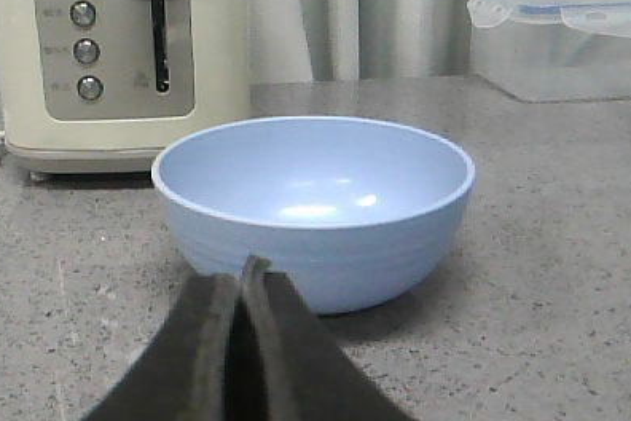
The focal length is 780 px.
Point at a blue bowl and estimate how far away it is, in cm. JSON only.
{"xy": [349, 203], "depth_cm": 38.0}
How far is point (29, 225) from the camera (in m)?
0.41
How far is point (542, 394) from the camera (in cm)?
26.5
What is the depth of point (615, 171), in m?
0.46
